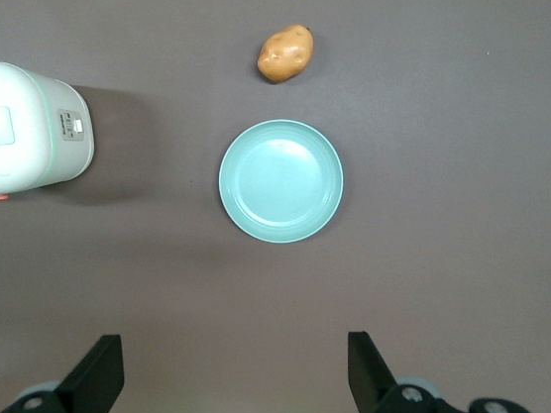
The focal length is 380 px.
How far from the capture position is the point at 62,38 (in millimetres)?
591

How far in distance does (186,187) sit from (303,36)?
0.986ft

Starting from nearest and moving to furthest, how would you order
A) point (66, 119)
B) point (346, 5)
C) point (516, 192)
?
point (66, 119)
point (346, 5)
point (516, 192)

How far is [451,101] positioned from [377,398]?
61.4 centimetres

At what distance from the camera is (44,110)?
0.462m

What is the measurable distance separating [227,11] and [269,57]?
11.6cm

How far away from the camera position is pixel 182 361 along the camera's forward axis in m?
0.684

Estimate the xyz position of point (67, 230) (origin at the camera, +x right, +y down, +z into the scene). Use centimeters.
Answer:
(-35.7, 4.1, 64.2)

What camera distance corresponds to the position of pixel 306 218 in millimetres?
635

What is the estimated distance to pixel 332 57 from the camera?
23.76 inches

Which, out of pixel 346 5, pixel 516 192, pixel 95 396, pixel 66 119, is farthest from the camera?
pixel 516 192

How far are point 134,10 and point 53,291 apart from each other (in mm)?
497

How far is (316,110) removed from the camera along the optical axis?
617mm

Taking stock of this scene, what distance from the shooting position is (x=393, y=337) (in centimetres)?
68.4

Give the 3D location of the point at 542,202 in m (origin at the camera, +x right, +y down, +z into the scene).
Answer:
(0.447, -0.007, 0.648)

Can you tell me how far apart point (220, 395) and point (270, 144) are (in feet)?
1.518

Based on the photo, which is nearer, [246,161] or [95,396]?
[95,396]

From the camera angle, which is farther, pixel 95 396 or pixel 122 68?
pixel 122 68

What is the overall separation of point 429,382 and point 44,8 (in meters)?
0.913

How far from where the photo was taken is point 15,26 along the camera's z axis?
0.587m

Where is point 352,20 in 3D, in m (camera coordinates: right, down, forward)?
(0.121, -0.293, 0.595)

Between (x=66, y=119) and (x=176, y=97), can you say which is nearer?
(x=66, y=119)

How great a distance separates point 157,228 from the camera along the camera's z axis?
0.645 metres
